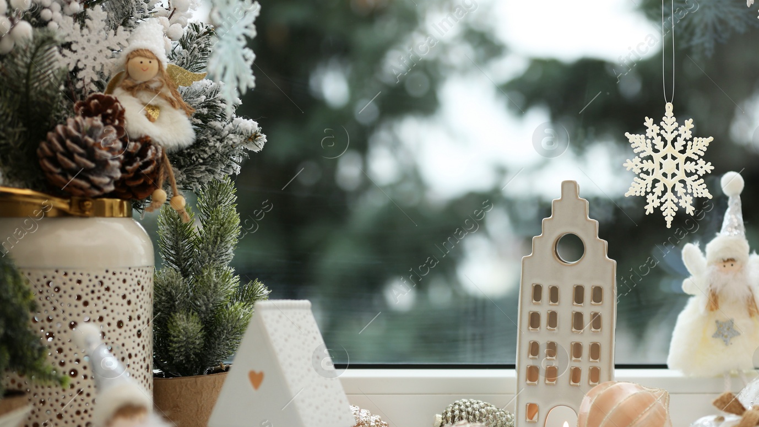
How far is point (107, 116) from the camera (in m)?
0.776
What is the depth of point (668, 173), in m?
1.093
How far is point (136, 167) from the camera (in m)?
0.807
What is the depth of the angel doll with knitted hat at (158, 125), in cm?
83.9
